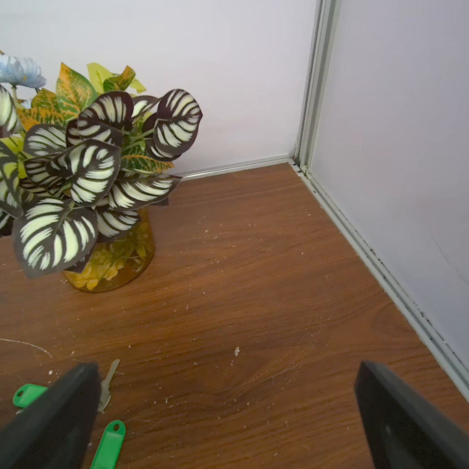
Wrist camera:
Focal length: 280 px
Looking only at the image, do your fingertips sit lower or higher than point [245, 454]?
higher
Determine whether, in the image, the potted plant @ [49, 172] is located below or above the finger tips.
above
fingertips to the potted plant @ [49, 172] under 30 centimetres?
yep
